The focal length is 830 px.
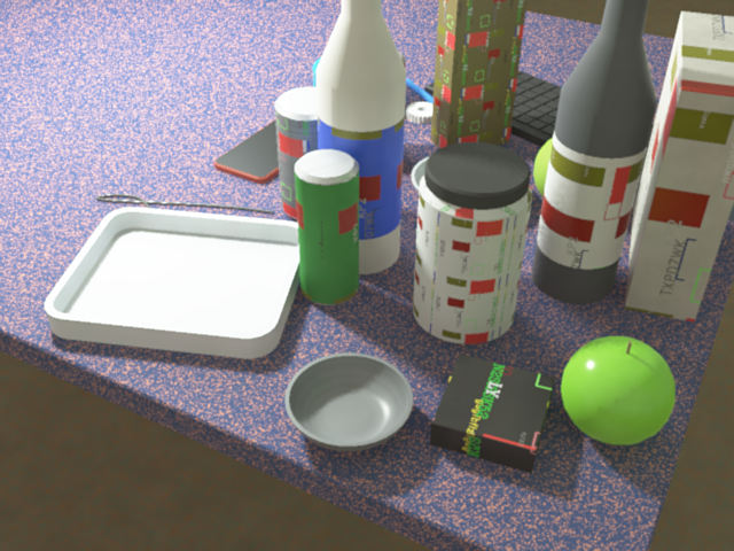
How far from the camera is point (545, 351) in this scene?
703 millimetres

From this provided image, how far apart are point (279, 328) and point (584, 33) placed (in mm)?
801

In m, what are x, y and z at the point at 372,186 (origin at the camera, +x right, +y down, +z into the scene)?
(0.005, -0.078, 0.728)

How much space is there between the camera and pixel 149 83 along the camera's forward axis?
3.651 feet

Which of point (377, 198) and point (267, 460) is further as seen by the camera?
point (377, 198)

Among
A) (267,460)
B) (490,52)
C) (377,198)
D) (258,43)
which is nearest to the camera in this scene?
(267,460)

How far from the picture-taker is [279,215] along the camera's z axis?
86.4cm

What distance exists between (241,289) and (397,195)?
166 mm

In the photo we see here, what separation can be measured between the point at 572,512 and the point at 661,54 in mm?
840

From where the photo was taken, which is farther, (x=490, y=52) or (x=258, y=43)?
(x=258, y=43)

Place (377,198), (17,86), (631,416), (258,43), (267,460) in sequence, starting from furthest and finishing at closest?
1. (258,43)
2. (17,86)
3. (377,198)
4. (267,460)
5. (631,416)

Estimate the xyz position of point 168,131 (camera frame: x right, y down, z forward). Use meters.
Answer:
(-0.241, -0.174, 1.006)

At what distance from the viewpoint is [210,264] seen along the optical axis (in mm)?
791

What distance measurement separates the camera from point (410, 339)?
0.714m

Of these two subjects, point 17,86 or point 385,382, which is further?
point 17,86

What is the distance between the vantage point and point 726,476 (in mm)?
1533

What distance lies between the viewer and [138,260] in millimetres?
796

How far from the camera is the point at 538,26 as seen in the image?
128.2 cm

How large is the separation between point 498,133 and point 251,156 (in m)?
0.288

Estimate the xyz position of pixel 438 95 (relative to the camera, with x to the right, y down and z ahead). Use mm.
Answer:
(81, -204, 944)

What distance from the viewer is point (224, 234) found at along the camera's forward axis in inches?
32.59

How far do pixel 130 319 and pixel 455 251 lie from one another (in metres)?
0.293

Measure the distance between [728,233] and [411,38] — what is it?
588mm
